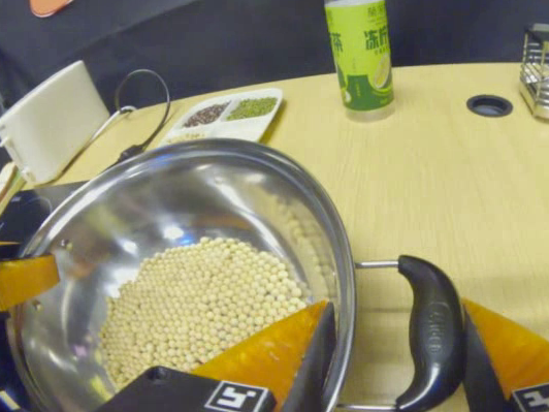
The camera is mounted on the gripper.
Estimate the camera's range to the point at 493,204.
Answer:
I'd say 21.3 cm.
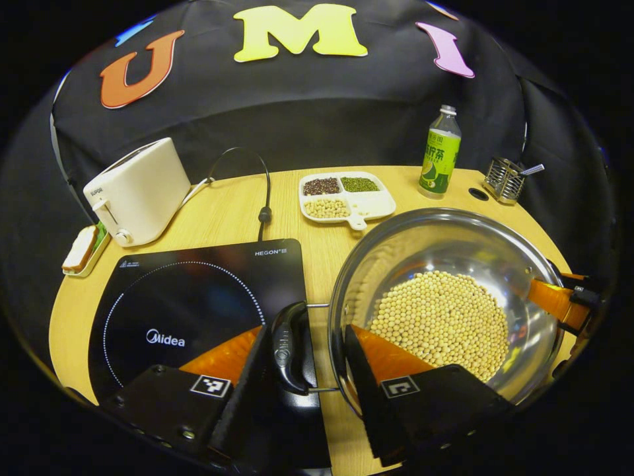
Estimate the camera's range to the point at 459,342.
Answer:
I'd say 14.2 cm.
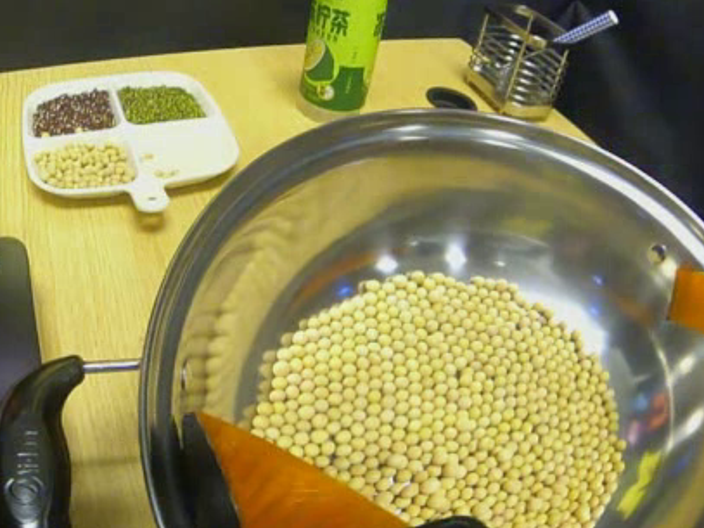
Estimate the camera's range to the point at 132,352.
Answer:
I'd say 25.4 cm.
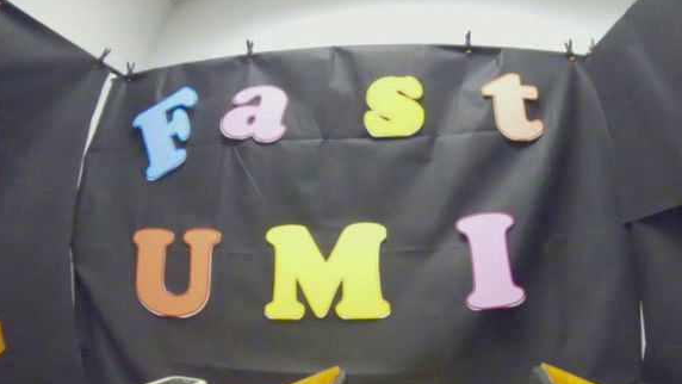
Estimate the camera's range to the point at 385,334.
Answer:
I'd say 96.6 cm.
